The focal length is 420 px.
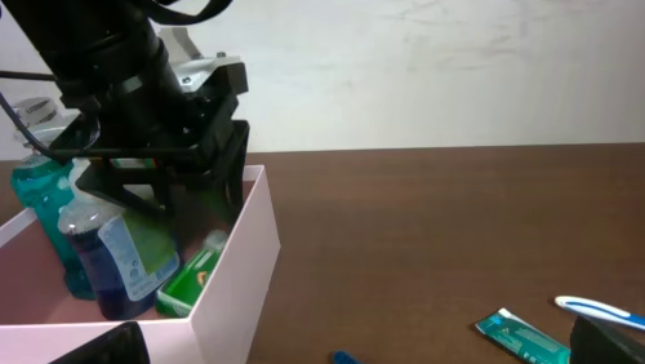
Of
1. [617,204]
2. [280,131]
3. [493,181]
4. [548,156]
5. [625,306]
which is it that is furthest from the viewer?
[280,131]

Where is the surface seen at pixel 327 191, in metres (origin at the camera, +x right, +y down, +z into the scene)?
(0.007, 0.012, 0.530)

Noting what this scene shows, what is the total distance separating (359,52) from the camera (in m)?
0.574

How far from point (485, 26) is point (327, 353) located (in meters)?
0.447

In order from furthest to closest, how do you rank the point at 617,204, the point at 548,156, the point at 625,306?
the point at 548,156 → the point at 617,204 → the point at 625,306

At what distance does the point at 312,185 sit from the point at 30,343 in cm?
35.9

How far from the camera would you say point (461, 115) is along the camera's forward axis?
0.589m

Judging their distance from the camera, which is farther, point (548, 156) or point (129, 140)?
point (548, 156)

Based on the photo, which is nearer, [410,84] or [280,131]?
[410,84]

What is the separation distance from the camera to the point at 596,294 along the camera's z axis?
0.320m

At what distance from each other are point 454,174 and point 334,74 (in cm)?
21.9

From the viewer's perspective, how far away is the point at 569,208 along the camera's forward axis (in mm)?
435

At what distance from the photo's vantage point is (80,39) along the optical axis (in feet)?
0.679

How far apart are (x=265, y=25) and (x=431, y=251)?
15.04 inches

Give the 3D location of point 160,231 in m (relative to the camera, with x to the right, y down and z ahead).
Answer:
(-0.138, 0.043, 0.365)

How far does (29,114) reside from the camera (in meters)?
0.328

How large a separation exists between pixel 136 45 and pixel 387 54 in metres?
0.406

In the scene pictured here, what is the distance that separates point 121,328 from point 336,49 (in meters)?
0.536

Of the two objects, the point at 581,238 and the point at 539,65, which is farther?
the point at 539,65

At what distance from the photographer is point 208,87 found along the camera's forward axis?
28.1cm

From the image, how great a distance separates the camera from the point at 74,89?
0.226 meters

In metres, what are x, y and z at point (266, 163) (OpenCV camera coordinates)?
(-0.082, -0.028, 0.632)

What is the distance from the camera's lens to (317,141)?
2.127 ft
